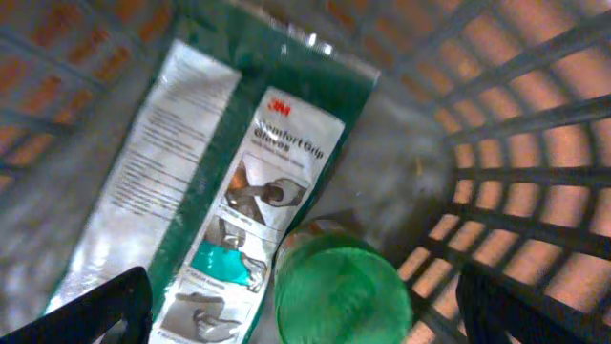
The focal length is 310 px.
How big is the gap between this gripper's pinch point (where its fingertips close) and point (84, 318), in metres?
0.06

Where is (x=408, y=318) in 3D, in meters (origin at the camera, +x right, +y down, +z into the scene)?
(0.050, 0.072, 0.151)

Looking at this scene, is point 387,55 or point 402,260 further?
point 402,260

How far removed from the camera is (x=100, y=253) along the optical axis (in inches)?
7.90

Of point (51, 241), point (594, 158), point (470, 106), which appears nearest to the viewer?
point (594, 158)

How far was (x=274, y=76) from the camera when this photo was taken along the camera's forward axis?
0.21 metres

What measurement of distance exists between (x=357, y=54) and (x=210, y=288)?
7.44 inches

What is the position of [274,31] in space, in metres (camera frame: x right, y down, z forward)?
(-0.022, -0.097, 0.211)

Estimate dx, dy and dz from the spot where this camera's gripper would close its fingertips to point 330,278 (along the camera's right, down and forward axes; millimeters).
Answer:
(13, 18, 55)

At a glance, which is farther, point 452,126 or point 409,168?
point 409,168

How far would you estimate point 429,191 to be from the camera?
231mm

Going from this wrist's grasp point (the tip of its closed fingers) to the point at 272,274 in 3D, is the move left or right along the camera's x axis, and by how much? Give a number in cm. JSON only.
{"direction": "left", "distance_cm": 2.3}

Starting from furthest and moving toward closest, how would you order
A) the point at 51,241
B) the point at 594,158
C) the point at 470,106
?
the point at 51,241 > the point at 470,106 > the point at 594,158

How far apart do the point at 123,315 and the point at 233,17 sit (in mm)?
190

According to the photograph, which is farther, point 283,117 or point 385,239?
point 385,239

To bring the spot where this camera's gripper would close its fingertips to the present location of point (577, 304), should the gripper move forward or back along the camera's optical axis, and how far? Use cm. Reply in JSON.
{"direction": "forward", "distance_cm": 2.2}

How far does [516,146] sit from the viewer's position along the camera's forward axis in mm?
168

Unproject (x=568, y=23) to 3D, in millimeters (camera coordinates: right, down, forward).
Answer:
(94, -53, 110)

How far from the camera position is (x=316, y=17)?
0.690 ft

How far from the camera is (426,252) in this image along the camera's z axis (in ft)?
0.68

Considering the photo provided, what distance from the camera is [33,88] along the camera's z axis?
159 millimetres

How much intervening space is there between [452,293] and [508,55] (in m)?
0.12

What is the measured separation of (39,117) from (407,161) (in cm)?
23.5

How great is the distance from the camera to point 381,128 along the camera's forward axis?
8.94 inches

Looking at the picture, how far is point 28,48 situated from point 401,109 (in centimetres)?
21.5

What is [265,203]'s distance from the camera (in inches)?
8.15

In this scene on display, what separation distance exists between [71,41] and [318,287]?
0.18 metres
